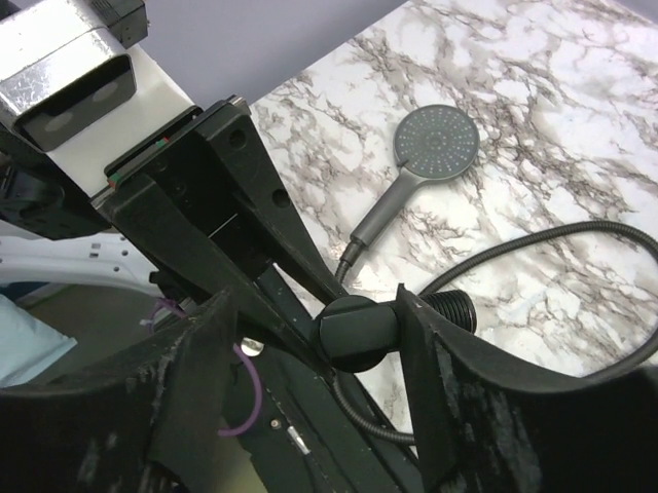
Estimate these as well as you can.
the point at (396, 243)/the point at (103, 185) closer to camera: The point at (103, 185).
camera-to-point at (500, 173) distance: 22.5 in.
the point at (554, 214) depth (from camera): 21.2 in.
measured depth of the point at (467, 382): 2.8 in.
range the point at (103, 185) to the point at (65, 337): 19.5 in.
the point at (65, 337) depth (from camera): 21.7 in.
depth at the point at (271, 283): 21.8 in.
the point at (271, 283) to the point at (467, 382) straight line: 19.5 in.
